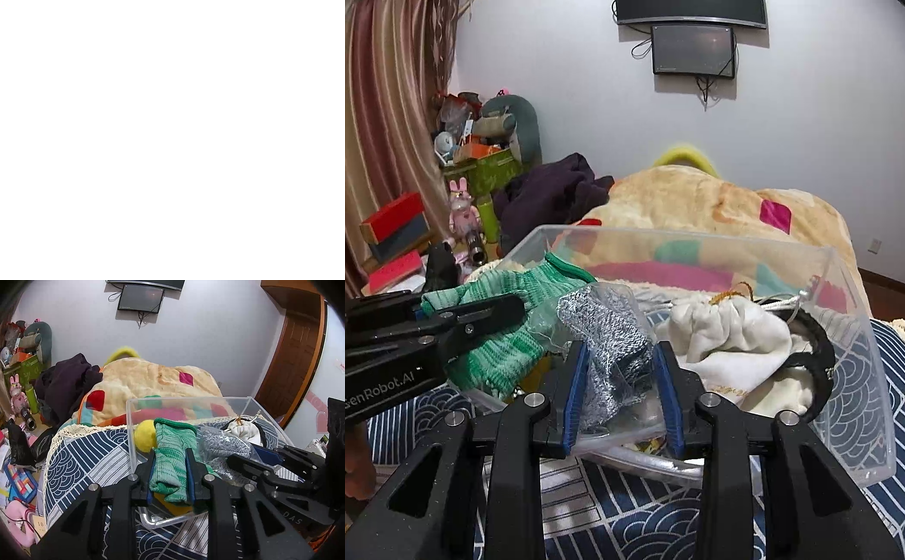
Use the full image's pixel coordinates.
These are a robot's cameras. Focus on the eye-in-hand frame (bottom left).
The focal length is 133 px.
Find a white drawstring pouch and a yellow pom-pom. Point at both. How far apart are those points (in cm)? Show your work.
White drawstring pouch: at (241, 428), depth ~ 17.0 cm
Yellow pom-pom: at (144, 437), depth ~ 17.8 cm
Offset in the image plane ~ 13.7 cm
Depth offset = 17.8 - 17.0 = 0.8 cm
Distance = sqrt(offset in the image plane**2 + depth offset**2) = sqrt(13.7**2 + 0.8**2) = 13.7 cm
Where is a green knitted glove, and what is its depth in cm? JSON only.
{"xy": [173, 452], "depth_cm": 10.6}
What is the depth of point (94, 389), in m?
0.467
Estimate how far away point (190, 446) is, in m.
0.127
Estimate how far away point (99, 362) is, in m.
1.169
